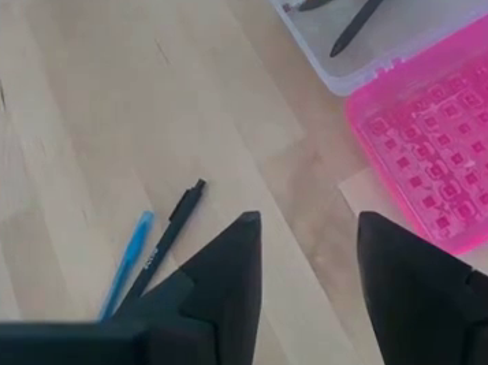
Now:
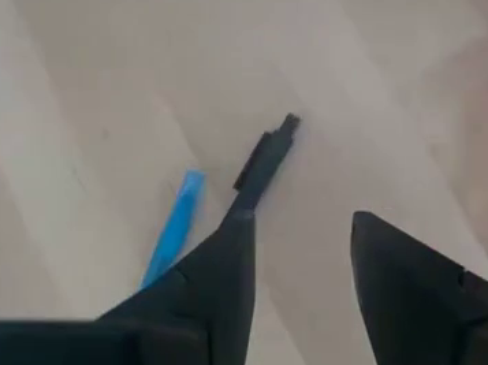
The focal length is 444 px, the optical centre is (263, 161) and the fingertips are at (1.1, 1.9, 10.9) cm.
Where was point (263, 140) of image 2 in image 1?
[185, 193]
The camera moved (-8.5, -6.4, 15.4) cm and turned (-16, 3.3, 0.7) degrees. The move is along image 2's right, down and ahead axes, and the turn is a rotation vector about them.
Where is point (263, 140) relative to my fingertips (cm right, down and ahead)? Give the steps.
In image 1: (185, 193)
Lens distortion: small
Without the rotation = (185, 193) rotated by (16, -3.3, -0.7) degrees = (156, 68)
Parallax in x = 156 - 263 = -107 px
Pixels from centre = 156 - 263 = -107 px
Depth = (focal length × move right - pixels from centre × move ahead) / parallax = (444 × (-8.5) - (-107) × 15.4) / (-107) = (-3774 - (-1647.8)) / (-107) = -2126.2 / (-107) = 19.9 cm
Right of the camera = (x - centre x) × depth / focal length = (263 - 263) × 19.9 / 444 = 0.0 cm
Down from the camera = (y - centre y) × depth / focal length = (140 - 161) × 19.9 / 444 = -0.9 cm
From the fingertips = (right, down, depth) - fingertips = (0.0, -0.9, 19.9) - (1.1, 1.9, 10.9) = (-1.1, -2.8, 9.0) cm
Is that point where the fingertips would close? no
